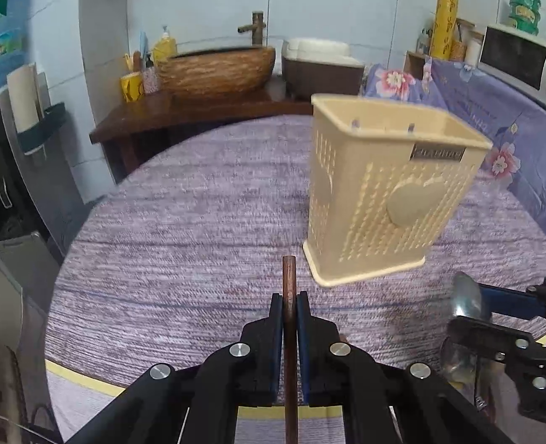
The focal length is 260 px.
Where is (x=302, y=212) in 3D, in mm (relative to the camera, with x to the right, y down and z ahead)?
(35, -12, 313)

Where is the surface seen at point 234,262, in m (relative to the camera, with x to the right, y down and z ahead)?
(-0.039, 0.041, 0.256)

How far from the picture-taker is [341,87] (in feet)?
2.071

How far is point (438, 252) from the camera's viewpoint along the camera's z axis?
0.860 ft

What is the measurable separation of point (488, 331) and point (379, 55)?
129.8 centimetres

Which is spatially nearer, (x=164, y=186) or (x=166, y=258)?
(x=166, y=258)

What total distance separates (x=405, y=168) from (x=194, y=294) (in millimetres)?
205

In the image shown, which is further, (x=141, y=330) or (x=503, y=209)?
(x=503, y=209)

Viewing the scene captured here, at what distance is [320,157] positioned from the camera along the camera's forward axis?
182 mm

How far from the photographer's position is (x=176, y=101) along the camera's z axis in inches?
27.73

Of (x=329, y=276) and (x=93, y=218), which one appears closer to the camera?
(x=329, y=276)

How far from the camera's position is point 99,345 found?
0.590ft

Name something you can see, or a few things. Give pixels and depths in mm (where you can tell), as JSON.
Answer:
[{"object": "cream perforated utensil basket", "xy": [390, 196], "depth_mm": 166}, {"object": "water dispenser", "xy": [3, 162]}, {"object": "purple round table", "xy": [188, 221], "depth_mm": 301}, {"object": "microwave", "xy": [528, 62]}, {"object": "brown wooden chopstick", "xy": [290, 356], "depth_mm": 108}, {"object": "flowered purple cloth", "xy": [533, 154]}]

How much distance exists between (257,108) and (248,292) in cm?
55.9

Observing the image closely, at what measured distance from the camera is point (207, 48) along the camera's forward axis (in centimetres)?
87.1

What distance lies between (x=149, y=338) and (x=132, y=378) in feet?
0.135

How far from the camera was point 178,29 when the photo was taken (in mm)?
787

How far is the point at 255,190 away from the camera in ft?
1.132
